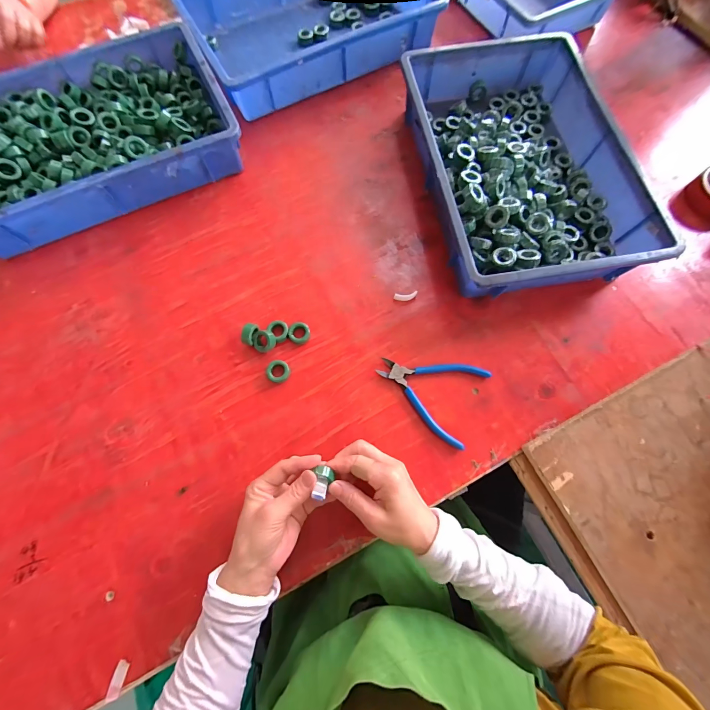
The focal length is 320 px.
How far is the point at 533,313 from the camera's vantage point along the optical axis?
47.2 centimetres

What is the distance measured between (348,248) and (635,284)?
1.447 feet

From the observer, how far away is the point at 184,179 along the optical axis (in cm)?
51.1

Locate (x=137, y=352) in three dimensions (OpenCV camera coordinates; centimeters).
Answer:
(-31.1, -0.3, 45.1)

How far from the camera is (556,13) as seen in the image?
57.2cm

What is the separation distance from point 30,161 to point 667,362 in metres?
0.99

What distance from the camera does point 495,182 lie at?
0.45 m

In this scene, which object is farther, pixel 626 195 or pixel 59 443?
pixel 626 195

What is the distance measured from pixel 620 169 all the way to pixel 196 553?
779mm

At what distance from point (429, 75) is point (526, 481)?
670 millimetres

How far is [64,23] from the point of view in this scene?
0.66 meters

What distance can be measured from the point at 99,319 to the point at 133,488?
0.25m

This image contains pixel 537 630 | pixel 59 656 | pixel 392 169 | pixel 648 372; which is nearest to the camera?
pixel 537 630

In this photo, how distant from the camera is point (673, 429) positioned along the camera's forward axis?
0.41 meters

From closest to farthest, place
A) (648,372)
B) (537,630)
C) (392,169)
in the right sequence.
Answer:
(537,630) → (648,372) → (392,169)

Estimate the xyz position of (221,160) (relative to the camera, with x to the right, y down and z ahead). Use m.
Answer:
(-0.214, -0.312, 0.507)

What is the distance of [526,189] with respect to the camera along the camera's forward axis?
18.41 inches

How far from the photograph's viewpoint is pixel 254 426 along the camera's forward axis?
0.42m

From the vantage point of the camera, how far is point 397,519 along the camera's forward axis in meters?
0.32

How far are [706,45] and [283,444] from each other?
1.10 metres

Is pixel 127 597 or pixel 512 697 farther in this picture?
pixel 127 597

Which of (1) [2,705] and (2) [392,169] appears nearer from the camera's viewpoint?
(1) [2,705]

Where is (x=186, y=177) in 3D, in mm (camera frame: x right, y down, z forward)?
(-271, -286, 510)
